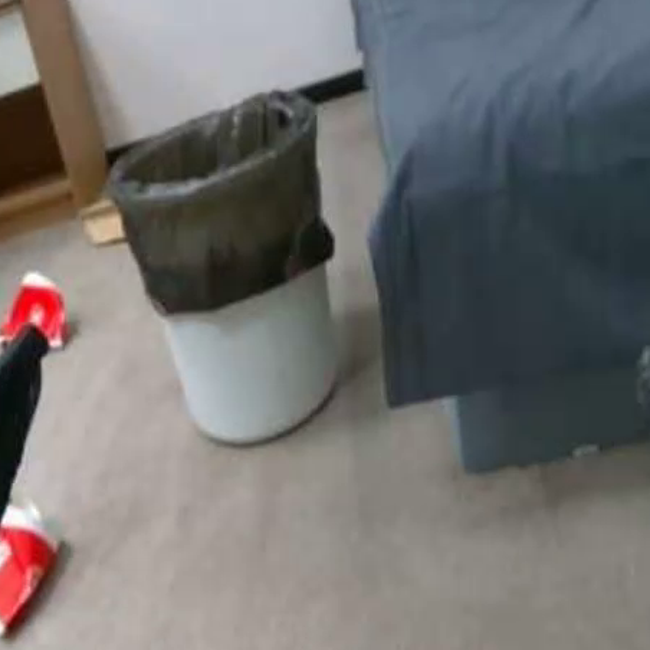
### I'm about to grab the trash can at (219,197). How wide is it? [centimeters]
21.1

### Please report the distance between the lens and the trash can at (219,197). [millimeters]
727

